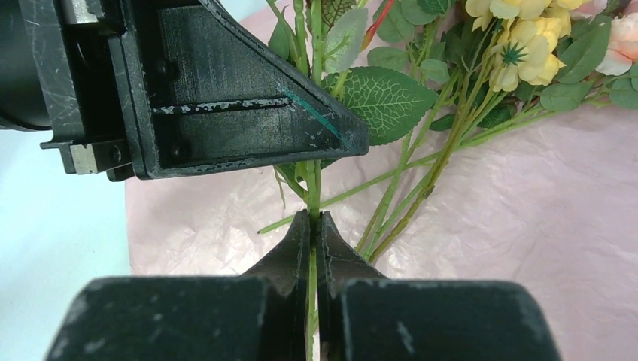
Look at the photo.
Q1. Need depth of pixel x=614, y=106 from the camera. A rough figure will do.
A1. 307 mm

Q2. Calculate the distance from pixel x=50, y=200 to pixel x=368, y=238. A rough figure will do.
A2. 380 mm

Q3. How far is pixel x=614, y=106 located from pixel x=505, y=207? A rough figure will do.
A3. 142 mm

Q4. What depth would a depth sensor at the camera report for pixel x=368, y=238? A rough figure will do.
A4. 318 mm

Q5. Tell me if pixel x=369, y=76 is nearer to the camera than 270 mm.
A5. yes

